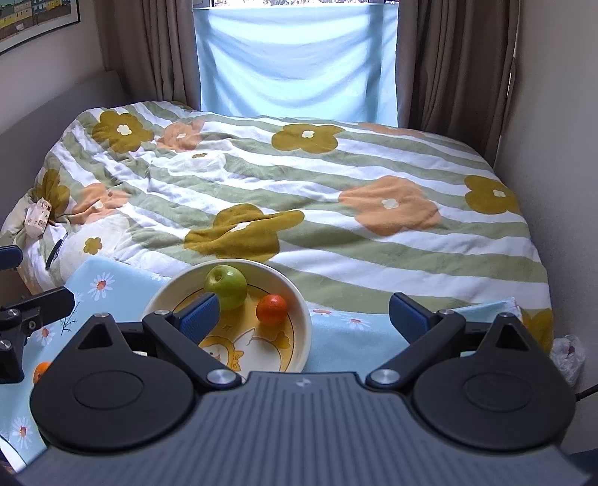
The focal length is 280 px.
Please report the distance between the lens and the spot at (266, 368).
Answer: approx. 10.7 in
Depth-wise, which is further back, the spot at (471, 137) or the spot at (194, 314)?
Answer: the spot at (471, 137)
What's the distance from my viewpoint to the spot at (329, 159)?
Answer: approx. 36.9 in
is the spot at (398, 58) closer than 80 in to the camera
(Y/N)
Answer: Y
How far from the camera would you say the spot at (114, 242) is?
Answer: approx. 27.0 in
